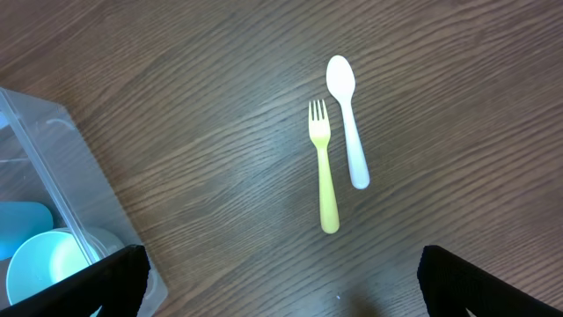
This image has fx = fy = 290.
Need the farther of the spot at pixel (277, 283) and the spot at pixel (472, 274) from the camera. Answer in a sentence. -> For the spot at pixel (277, 283) versus the spot at pixel (472, 274), the deeper object is the spot at pixel (277, 283).
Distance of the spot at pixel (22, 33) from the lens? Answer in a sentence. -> From the look of it, the spot at pixel (22, 33) is 15.2 inches from the camera.
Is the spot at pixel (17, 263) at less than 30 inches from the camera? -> Yes.
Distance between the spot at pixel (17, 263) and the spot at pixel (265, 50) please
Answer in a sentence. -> From the spot at pixel (17, 263) to the spot at pixel (265, 50) it is 15.0 inches.
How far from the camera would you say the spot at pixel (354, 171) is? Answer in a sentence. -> The distance between the camera and the spot at pixel (354, 171) comes out to 13.5 inches.
